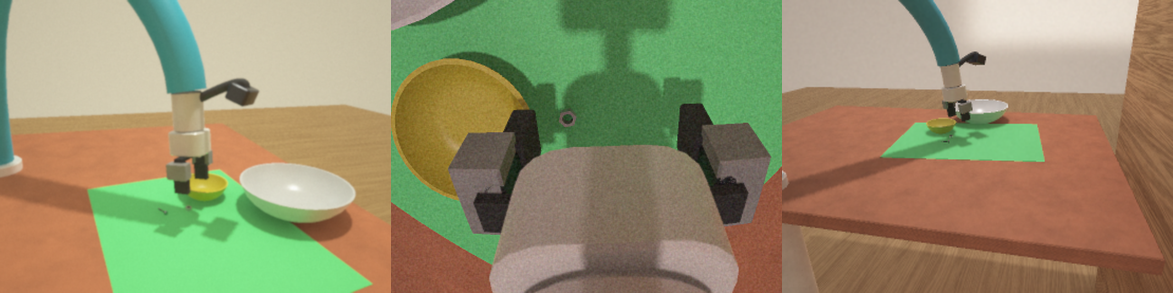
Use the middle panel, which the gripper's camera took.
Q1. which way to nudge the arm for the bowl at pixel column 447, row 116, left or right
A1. left

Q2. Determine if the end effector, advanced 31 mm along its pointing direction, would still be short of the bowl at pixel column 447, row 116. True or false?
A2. true

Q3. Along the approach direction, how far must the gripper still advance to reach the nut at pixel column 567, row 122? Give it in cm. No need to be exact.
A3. 5 cm

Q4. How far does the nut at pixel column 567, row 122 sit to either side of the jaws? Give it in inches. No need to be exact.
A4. 1 in to the left

